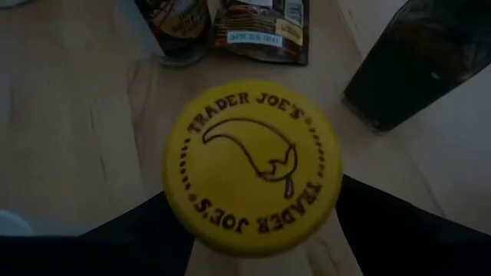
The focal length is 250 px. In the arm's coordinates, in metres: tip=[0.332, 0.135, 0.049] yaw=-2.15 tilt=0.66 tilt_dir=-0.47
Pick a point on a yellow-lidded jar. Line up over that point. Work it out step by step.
Yellow-lidded jar: pixel (253, 165)
Where the gripper would land: (271, 182)
Offset right in the image ~ -0.005 m
Offset up in the image ~ -0.002 m
Image right, in the arm's axes = (cos(yaw), sin(yaw)) = (cos(-2.15), sin(-2.15)) = (-0.547, -0.837)
Image up, in the arm's axes = (-sin(yaw), cos(yaw)) = (0.837, -0.547)
Move = offset right * image right + offset up * image up = -0.005 * (-0.547, -0.837) + (-0.002) * (0.837, -0.547) = (0.001, 0.005) m
New position = tip + move = (0.332, 0.135) + (0.001, 0.005) = (0.333, 0.140) m
Length of the move = sqrt(0.001**2 + 0.005**2) = 0.005 m
Already lined up (within 0.02 m)? 0.005 < 0.02, so yes
